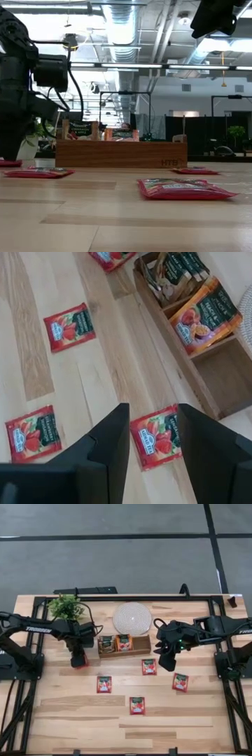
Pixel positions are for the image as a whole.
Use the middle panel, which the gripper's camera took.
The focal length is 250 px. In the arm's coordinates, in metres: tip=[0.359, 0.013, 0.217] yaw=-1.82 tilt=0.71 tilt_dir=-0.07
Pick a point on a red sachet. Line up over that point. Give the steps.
Red sachet: pixel (153, 436)
Spot straight below the gripper: (163, 440)
Offset right in the picture: about -0.012 m
Offset up in the picture: about 0.005 m
Picture right, in the arm's axes = (cos(yaw), sin(yaw)) = (cos(-1.82), sin(-1.82)) = (-0.247, -0.969)
Picture up, in the arm's axes = (-sin(yaw), cos(yaw)) = (0.969, -0.247)
Move = offset right * picture right + offset up * picture up = -0.012 * (-0.247, -0.969) + 0.005 * (0.969, -0.247) = (0.008, 0.010) m
Target = tip + move = (0.359, 0.013) + (0.008, 0.010) = (0.367, 0.023) m
Distance to move = sqrt(0.008^2 + 0.010^2) = 0.013 m
Lined up to begin with (within 0.02 m)? 0.013 < 0.02, so yes
